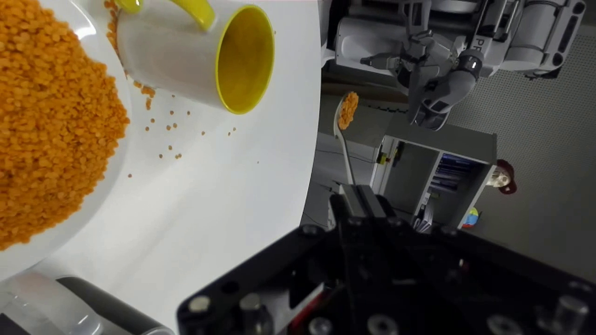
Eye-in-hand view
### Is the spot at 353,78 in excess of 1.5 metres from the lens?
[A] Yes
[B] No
A

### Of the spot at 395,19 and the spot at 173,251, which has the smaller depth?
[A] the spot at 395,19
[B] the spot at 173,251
B

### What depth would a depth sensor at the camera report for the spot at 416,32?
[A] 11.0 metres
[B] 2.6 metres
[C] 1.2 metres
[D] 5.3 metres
C

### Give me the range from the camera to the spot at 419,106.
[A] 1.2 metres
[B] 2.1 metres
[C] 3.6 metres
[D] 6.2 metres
A

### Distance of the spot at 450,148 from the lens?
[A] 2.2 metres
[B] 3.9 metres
A

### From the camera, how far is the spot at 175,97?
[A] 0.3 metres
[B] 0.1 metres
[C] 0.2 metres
A

